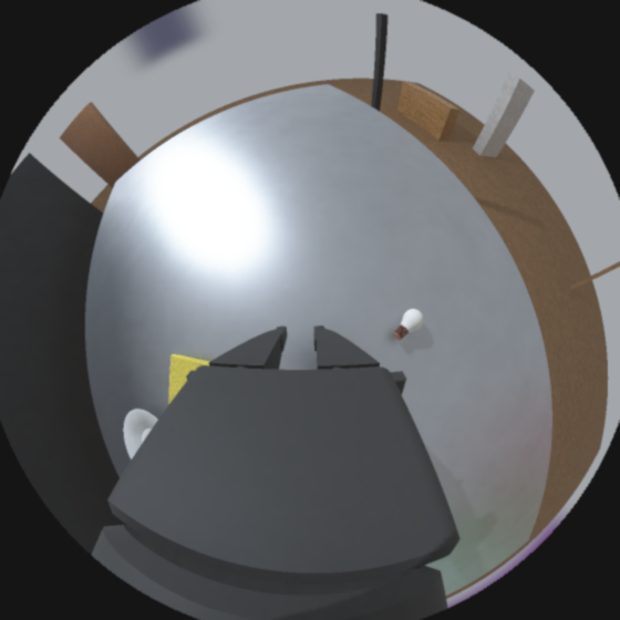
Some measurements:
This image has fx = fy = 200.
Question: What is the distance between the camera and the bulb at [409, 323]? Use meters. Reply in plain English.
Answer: The bulb at [409, 323] lies at roughly 0.184 m from the camera.

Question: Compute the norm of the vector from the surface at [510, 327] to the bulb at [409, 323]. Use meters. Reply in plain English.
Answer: The 3D distance between the surface at [510, 327] and the bulb at [409, 323] comes to 0.179 m.

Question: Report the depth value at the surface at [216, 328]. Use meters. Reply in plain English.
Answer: The camera's distance to the surface at [216, 328] comes out to 0.222 m.

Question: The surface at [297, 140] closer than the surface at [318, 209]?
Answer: no

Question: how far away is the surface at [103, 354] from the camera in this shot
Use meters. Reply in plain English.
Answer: The depth of the surface at [103, 354] is 0.235 m.

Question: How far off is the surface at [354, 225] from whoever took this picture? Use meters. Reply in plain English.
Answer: The distance from the camera to the surface at [354, 225] is 0.234 m.

